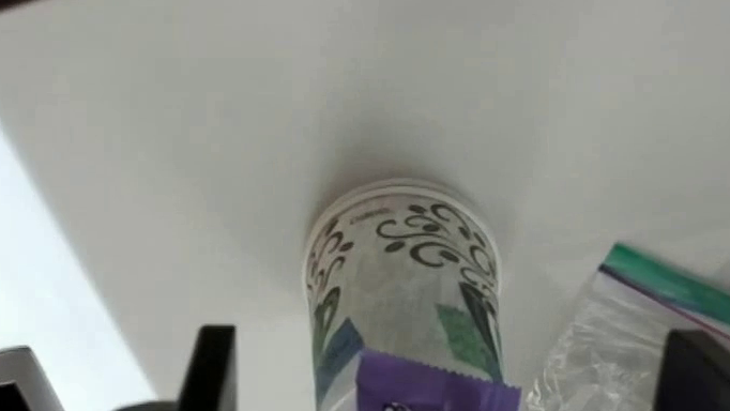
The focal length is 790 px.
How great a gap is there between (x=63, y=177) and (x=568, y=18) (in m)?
0.224

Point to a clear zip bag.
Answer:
(634,390)

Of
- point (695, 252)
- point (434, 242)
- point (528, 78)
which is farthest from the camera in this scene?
point (695, 252)

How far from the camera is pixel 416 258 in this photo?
0.957ft

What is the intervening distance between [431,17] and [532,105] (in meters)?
0.055

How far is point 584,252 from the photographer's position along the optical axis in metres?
0.358

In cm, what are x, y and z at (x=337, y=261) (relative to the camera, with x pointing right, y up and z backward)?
(-1.1, -2.2, -30.7)

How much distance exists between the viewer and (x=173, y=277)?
36.8 cm

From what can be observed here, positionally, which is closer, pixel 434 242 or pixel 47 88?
pixel 434 242

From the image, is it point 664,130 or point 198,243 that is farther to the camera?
point 198,243

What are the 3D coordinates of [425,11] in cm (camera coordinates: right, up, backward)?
(2.3, 7.5, -31.8)

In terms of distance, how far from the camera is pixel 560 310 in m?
0.371

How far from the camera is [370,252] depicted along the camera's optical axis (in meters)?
0.300

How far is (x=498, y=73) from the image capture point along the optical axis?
0.328 meters

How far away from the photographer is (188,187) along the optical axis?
34.9 cm

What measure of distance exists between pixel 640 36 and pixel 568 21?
0.028m

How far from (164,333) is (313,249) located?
9.7 cm

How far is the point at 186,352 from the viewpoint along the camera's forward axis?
38.5 cm
